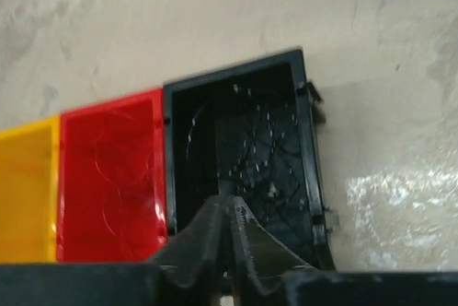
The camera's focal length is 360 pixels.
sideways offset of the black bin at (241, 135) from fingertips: 0.013 meters right
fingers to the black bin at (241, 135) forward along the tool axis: 0.161 meters
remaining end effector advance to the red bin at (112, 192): 0.136 meters
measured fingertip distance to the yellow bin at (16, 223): 0.360 meters
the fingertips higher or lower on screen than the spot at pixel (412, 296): higher
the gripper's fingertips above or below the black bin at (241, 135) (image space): below
